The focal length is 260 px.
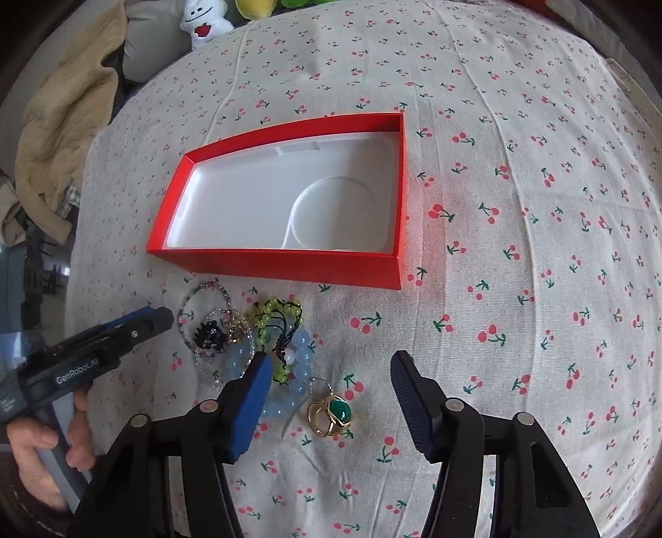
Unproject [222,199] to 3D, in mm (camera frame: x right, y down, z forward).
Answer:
(-80, -67, 165)

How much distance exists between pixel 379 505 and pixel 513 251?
7.37 inches

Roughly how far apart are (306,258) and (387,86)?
0.20 m

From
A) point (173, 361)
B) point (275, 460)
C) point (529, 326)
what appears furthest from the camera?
point (173, 361)

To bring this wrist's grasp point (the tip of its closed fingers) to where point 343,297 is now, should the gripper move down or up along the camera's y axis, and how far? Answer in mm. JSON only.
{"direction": "up", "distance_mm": 32}

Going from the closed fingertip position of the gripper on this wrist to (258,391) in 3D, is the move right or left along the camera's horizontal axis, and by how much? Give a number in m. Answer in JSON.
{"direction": "left", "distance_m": 0.030}

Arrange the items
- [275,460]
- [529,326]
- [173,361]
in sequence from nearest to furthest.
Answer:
[529,326]
[275,460]
[173,361]

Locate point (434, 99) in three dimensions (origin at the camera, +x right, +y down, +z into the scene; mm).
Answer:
(92, -172, 167)

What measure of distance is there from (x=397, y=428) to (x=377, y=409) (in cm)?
1.7

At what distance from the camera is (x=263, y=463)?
0.15 m

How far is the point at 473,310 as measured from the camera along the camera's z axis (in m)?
0.14

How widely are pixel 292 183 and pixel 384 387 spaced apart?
139 mm

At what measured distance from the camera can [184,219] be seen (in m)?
0.17

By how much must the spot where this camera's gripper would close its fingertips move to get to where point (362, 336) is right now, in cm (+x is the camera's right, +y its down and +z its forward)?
(1.7, -0.9, 2.5)

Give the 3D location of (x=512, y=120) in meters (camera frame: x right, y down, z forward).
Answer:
(0.162, -0.154, 0.148)

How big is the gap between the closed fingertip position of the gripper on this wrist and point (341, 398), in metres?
0.04

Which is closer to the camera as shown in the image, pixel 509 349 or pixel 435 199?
pixel 509 349

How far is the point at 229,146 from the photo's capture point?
6.35 inches

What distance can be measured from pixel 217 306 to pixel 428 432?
0.18 metres

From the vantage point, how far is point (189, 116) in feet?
0.85

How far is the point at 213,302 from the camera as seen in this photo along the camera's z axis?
193mm

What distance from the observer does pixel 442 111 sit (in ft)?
0.54

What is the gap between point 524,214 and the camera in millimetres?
136

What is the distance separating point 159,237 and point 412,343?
19.6 cm

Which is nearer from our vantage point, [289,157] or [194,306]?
[289,157]

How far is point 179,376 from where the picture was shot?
7.29 inches

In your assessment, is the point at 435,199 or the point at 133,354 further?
the point at 133,354
